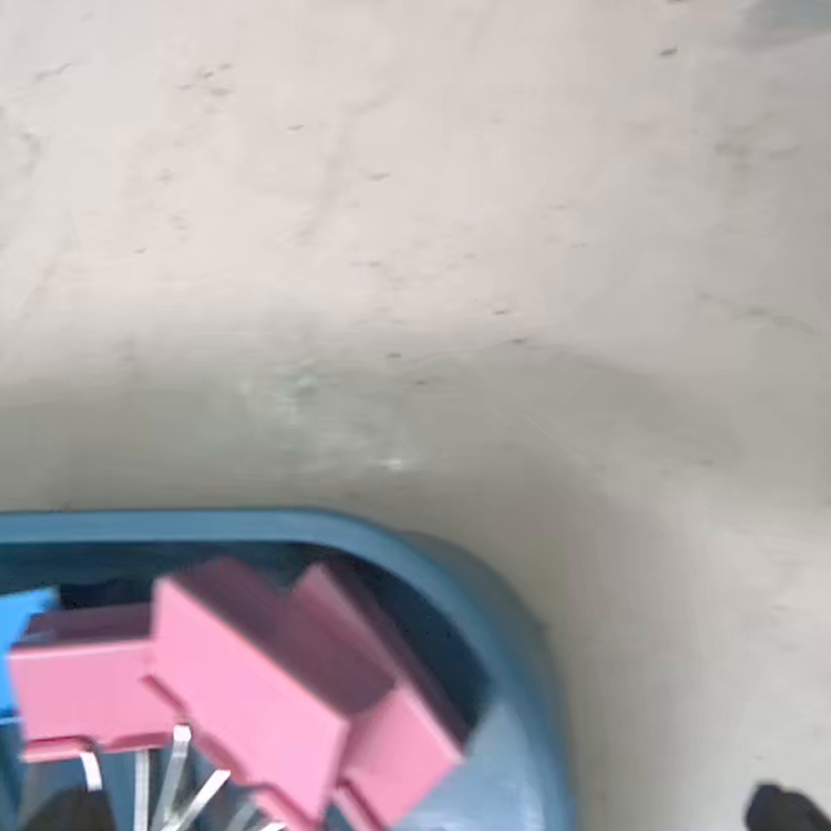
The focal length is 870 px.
Which way does the pink binder clip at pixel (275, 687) travel if it's shoved inward, toward the photo's middle, left or right? right
Relative to the pink binder clip, is steering to the right a move toward or away from it? away from
